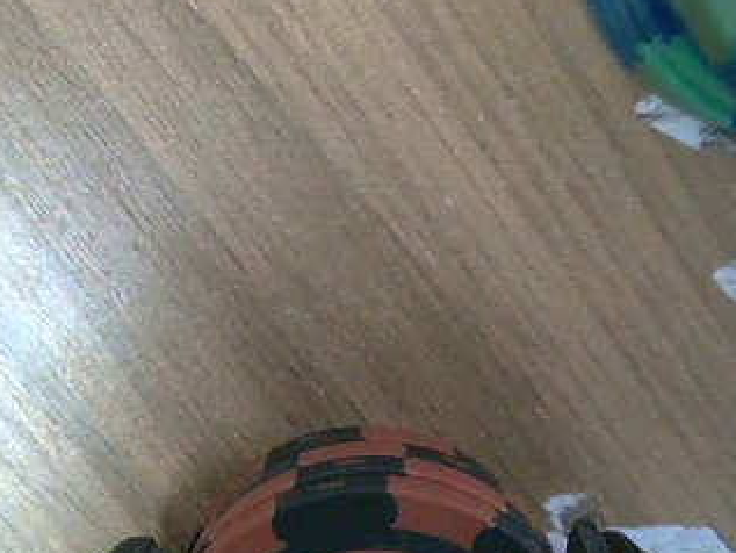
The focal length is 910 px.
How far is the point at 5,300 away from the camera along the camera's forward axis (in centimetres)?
9.3

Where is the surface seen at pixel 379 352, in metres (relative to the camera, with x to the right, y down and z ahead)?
(0.001, 0.008, 0.096)

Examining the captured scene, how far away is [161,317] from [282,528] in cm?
2.6

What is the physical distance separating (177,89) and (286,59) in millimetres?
11

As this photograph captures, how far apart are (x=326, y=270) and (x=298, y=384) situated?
0.013m

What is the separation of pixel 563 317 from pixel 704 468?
24mm

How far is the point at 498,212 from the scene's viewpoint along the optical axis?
9.3 centimetres

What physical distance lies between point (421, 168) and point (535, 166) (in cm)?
1.2

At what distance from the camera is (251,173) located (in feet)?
0.300

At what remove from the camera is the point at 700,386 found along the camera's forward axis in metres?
0.098

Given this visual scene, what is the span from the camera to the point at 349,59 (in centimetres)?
8.9

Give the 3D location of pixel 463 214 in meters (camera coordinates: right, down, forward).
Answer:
(0.010, -0.006, 0.093)

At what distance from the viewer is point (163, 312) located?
0.094 meters

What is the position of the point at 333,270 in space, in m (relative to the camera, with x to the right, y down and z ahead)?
(-0.004, -0.001, 0.094)

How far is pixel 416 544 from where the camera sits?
0.081 metres

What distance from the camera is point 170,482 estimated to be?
0.098 meters

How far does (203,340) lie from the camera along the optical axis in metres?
0.095
